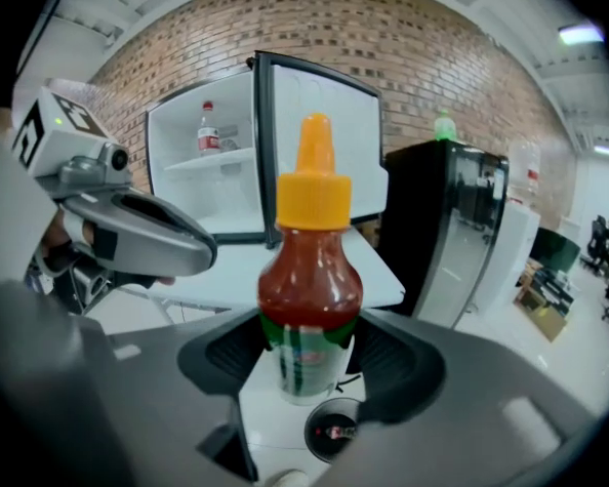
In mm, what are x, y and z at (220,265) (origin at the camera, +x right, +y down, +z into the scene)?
(-201, 53, 348)

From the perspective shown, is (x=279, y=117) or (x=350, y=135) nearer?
(x=279, y=117)

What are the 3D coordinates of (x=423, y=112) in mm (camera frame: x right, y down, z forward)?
(626, -684, 522)

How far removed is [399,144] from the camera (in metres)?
0.612

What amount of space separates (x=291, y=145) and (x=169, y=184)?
0.455 meters

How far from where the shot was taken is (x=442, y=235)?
37.2 cm

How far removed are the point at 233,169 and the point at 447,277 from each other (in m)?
0.899

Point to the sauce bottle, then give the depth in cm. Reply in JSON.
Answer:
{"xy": [309, 287], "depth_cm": 6.4}

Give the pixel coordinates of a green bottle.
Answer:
(443,127)

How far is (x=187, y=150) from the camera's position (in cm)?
46.7

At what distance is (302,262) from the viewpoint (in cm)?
6.4

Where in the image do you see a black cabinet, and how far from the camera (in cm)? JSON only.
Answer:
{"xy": [450, 226], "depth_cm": 35.9}

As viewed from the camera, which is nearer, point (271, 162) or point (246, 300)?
point (246, 300)

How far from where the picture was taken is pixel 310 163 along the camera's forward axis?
5.5cm

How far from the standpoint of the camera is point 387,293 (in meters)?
0.230

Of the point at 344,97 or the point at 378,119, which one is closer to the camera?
the point at 344,97

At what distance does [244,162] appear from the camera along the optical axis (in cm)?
52.0

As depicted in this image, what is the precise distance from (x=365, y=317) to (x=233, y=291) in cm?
25.5

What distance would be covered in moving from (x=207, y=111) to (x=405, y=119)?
86.2 cm

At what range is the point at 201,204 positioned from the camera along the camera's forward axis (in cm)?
58.7
